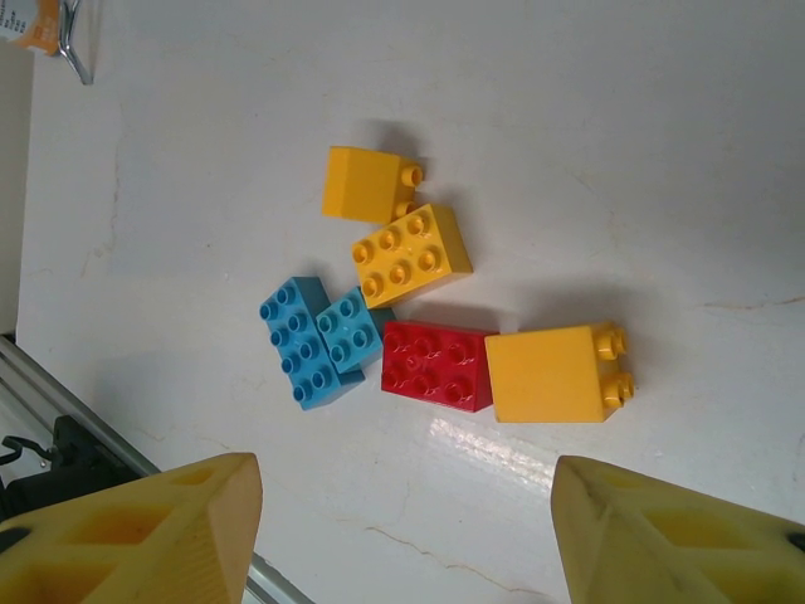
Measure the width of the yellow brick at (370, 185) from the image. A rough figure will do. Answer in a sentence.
The breadth of the yellow brick at (370, 185) is about 0.04 meters.
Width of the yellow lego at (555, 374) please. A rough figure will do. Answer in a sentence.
A grasp on the yellow lego at (555, 374) requires a jaw opening of about 0.03 meters.
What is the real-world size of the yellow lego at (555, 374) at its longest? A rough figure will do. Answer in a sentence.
Based on the photo, the length of the yellow lego at (555, 374) is estimated at 0.05 meters.
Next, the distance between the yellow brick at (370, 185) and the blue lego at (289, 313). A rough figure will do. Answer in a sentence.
The straight-line distance between the yellow brick at (370, 185) and the blue lego at (289, 313) is 0.08 meters.
